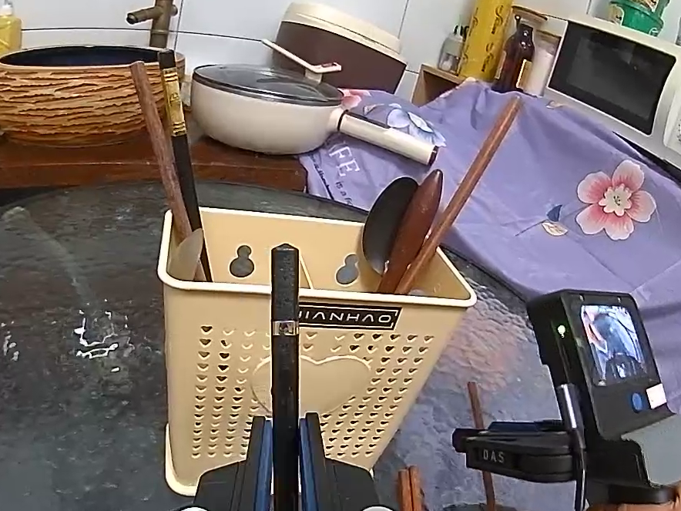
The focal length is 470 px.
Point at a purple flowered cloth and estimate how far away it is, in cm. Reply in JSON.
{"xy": [565, 210], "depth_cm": 77.7}
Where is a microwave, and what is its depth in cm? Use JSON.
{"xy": [663, 95], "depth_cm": 62.8}
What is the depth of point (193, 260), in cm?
22.8
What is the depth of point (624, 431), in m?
0.18
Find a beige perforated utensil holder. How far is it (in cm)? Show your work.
Location: (372, 348)
Endpoints: (165, 352), (446, 342)
Apparent size = √((446 - 165)² + (352 - 342)²) = 281 px
Physical size ≈ 13.1 cm
Distance from the camera = focal length × physical size / apparent size = 470 × 13.1 / 281 = 21.9 cm
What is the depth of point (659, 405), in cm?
19.3
